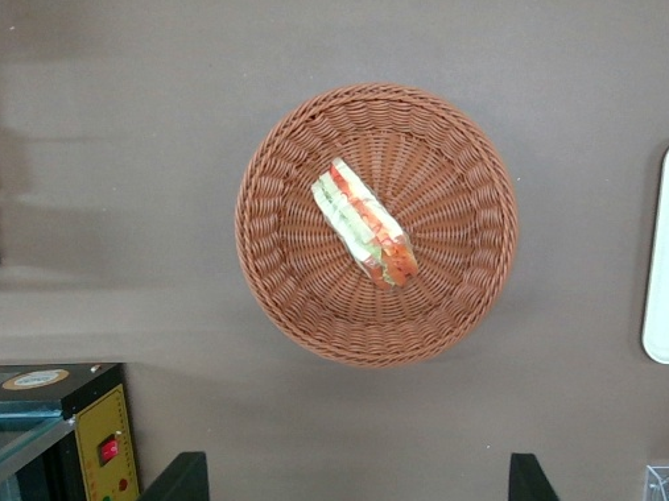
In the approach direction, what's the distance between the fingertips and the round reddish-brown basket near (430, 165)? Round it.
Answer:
42 centimetres
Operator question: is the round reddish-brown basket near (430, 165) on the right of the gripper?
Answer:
yes
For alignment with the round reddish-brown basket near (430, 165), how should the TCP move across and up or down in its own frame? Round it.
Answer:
right: 5 centimetres, up: 13 centimetres
